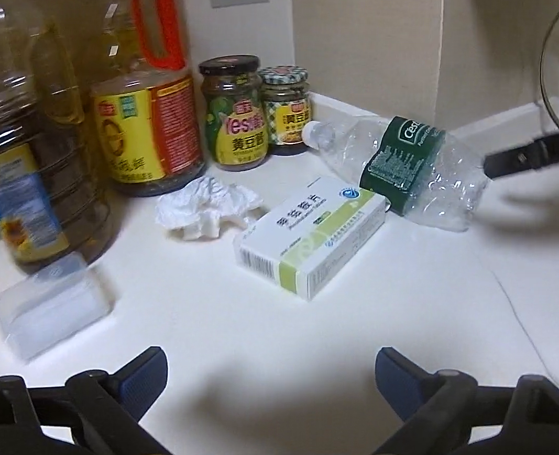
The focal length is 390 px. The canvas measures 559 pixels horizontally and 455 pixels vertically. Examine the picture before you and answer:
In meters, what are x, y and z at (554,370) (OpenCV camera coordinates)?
(0.187, 0.092, 0.203)

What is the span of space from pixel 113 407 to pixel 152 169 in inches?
13.37

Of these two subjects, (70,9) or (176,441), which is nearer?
(176,441)

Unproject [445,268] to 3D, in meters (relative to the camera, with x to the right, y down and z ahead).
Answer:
(0.133, 0.031, 0.293)

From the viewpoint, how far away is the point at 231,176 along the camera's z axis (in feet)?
1.426

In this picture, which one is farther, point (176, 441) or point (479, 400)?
point (176, 441)

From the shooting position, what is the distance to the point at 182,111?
376 millimetres

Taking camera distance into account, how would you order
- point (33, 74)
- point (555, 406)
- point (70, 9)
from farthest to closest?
point (70, 9) → point (33, 74) → point (555, 406)

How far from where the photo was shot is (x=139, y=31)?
1.052ft

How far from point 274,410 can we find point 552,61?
0.683 m

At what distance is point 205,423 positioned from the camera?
19.9 centimetres

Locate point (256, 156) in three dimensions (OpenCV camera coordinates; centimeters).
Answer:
(-2.5, -8.0, 43.1)

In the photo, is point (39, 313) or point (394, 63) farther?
point (394, 63)

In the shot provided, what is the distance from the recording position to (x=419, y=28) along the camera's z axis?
12.59 inches

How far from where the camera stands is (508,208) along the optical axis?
361mm

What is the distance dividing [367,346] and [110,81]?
32.5 cm

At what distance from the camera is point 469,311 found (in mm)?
254

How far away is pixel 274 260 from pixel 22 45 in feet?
0.831

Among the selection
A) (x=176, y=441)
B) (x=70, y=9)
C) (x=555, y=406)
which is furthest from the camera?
(x=70, y=9)

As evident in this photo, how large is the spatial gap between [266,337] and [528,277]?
221 millimetres

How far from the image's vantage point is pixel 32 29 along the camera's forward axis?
0.227m

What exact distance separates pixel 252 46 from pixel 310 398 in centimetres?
40.6

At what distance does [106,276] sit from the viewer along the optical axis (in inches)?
12.05
